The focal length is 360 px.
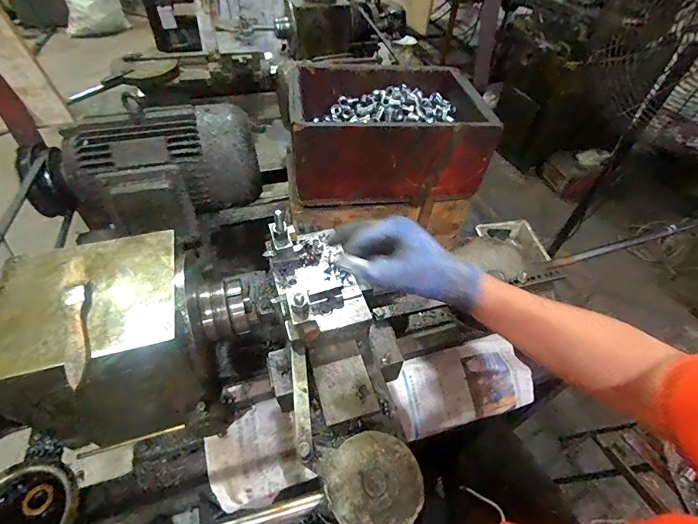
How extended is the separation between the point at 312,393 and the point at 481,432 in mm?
351

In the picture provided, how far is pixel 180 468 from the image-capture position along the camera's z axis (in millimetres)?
544

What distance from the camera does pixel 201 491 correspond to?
1.813 ft

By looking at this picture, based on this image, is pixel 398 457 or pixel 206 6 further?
pixel 206 6

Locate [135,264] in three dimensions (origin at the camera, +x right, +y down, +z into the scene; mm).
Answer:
(-236, 2, 399)

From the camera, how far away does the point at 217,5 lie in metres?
2.31

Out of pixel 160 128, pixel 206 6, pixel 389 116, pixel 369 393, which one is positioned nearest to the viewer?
pixel 369 393

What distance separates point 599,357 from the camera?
0.33 meters

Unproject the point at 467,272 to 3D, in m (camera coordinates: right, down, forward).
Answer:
(0.109, 0.010, 0.334)

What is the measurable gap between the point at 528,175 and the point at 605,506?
5.606 ft

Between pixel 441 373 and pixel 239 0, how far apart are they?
8.891 feet

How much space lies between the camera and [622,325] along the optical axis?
34.5 centimetres

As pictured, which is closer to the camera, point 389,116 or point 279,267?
point 279,267

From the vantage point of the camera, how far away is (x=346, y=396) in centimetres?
44.8

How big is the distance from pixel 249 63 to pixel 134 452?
1004 millimetres

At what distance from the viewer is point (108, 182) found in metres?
0.55

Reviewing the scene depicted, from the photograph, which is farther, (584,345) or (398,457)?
(398,457)

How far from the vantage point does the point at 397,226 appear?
34.4cm

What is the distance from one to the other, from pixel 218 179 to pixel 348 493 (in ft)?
1.72

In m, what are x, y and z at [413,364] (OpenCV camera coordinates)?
(0.109, 0.173, 0.611)

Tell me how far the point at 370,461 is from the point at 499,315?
211 millimetres

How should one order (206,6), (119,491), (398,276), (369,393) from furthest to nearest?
(206,6) → (119,491) → (369,393) → (398,276)

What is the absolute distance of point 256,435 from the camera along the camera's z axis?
54.3 centimetres
